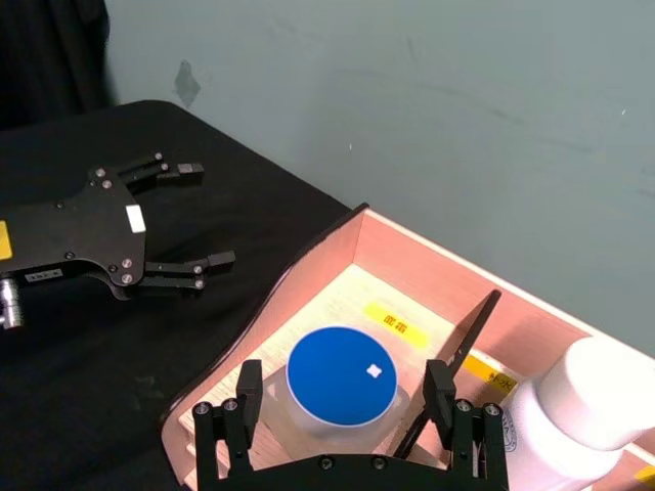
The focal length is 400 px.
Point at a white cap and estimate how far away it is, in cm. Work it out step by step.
Location: (597, 394)
Edges: (596, 338), (596, 448)
Apparent size = 448 - 338 = 110 px
Physical size ≈ 4.0 cm
Depth = focal length · physical size / apparent size = 400 · 4.0 / 110 = 14.5 cm
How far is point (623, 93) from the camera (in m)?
0.297
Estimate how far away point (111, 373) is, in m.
0.319
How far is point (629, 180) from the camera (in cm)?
32.0
